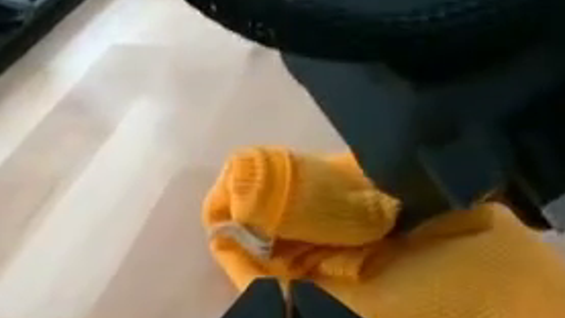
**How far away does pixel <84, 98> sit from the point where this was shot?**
14.1 inches

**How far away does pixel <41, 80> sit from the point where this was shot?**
14.8 inches

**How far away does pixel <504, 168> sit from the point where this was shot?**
4.0 inches

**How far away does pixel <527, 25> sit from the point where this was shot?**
4.1 inches

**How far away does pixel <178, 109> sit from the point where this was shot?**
13.5 inches

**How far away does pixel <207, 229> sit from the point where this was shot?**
10.5 inches

